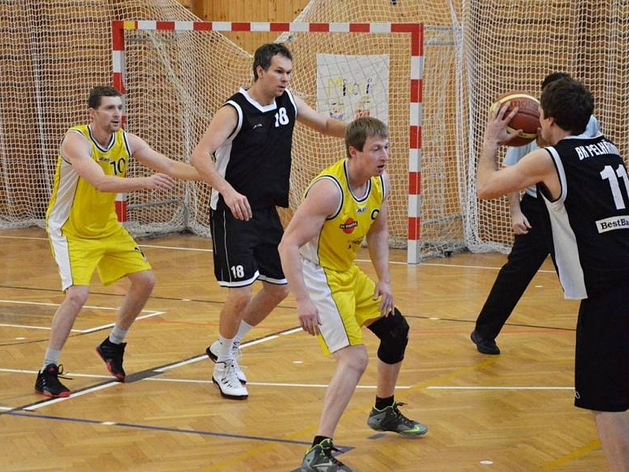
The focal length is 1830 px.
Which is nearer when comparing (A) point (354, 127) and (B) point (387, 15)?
(A) point (354, 127)

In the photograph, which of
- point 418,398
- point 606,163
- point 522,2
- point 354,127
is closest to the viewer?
point 606,163

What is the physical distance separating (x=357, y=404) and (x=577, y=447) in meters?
1.68

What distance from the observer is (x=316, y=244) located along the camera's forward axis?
8441 millimetres

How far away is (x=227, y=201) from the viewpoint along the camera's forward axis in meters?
9.62

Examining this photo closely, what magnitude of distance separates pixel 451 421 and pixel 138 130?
1399 cm

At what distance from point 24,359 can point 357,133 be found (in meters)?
4.51

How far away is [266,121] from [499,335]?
3402mm

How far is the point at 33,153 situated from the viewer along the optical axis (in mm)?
24749

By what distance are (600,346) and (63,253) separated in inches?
183

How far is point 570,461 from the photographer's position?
27.5 feet

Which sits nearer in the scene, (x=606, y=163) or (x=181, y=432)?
(x=606, y=163)

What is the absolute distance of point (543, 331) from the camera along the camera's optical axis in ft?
43.7

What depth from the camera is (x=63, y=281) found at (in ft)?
34.8

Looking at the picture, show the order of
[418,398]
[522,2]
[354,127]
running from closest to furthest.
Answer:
[354,127] < [418,398] < [522,2]

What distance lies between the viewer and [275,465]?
8.29m

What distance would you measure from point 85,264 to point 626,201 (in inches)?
179

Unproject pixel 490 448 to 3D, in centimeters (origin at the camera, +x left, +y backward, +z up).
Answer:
(-84, -873, -102)

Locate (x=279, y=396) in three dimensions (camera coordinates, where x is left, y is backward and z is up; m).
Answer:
(0.20, -10.41, -0.92)

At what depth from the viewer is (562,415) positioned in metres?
9.69

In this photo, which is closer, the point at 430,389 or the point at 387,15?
the point at 430,389

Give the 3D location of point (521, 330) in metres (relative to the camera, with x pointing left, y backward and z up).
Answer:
(-1.51, -13.37, -0.69)

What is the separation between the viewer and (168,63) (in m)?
22.7
